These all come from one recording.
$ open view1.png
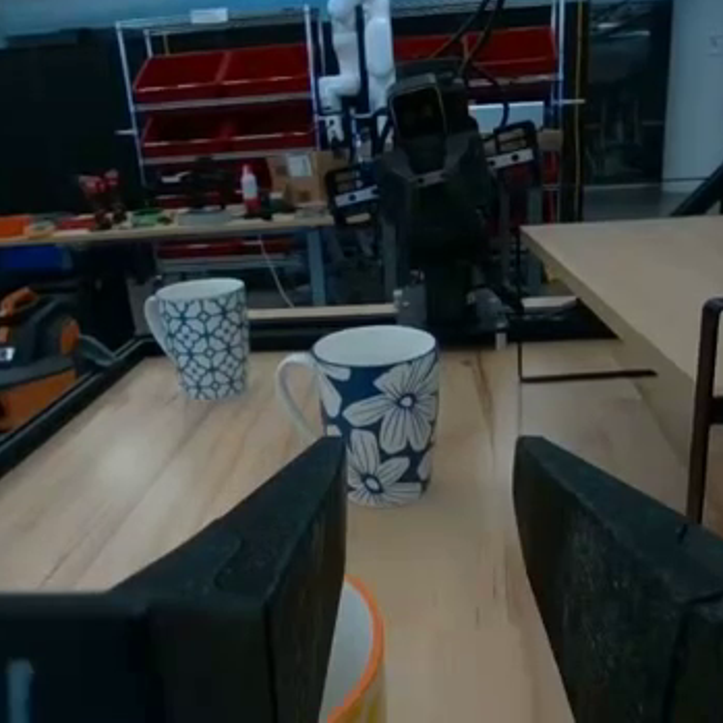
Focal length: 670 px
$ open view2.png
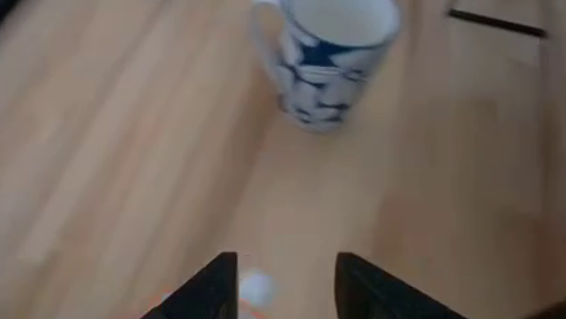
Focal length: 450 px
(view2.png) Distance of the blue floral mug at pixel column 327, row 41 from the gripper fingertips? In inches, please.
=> 9.3
